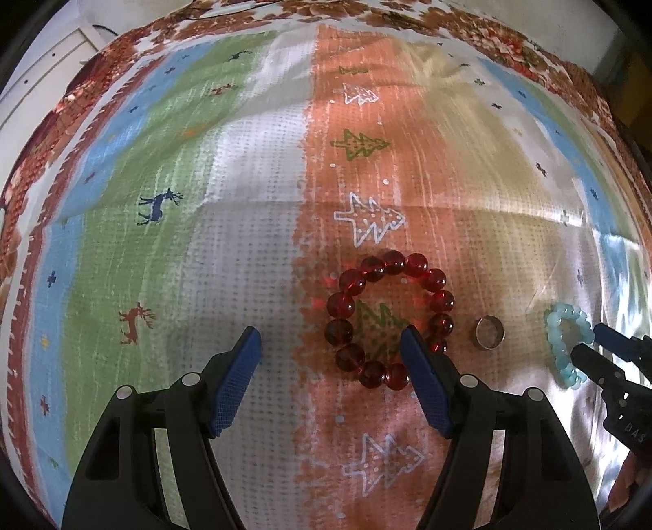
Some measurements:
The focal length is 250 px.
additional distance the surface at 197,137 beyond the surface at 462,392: 3.9 in
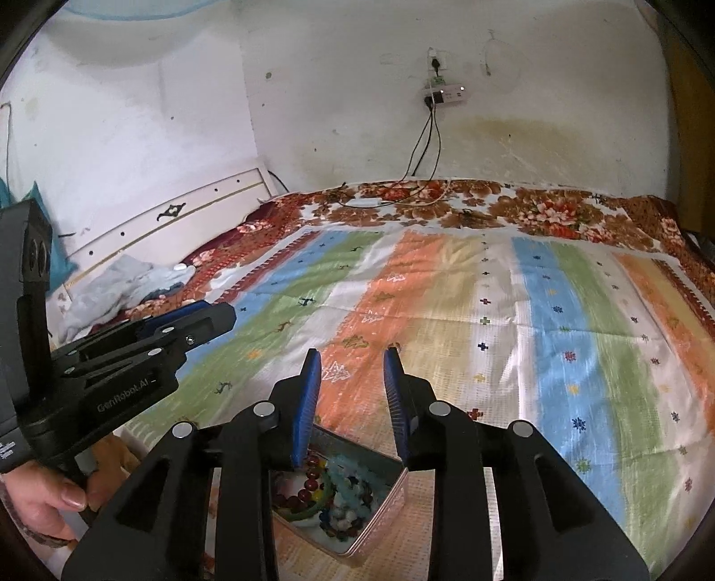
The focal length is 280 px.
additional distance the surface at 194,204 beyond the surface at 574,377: 28.0 in
